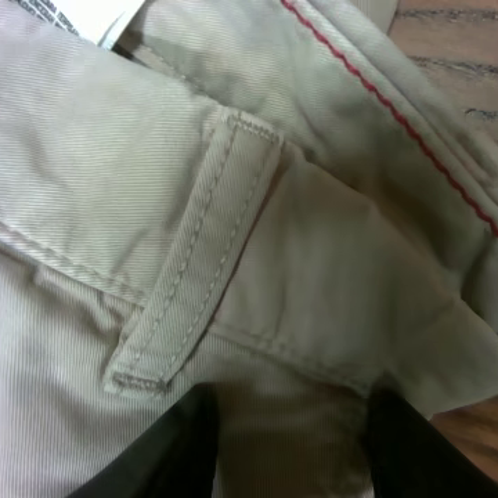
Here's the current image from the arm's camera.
Where does the cloth @ (x=231, y=216) lie vertically with respect to the gripper's line of approach, according to the wrist camera?
Answer:
Around 37 mm up, I think.
Which way should I jog the tool to line it up with the cloth @ (x=231, y=216), left or right?
Answer:
Left, judging by the image.
Compute the depth of the cloth @ (x=231, y=216) in camera coordinates.
Answer:
About 95 mm from the camera.
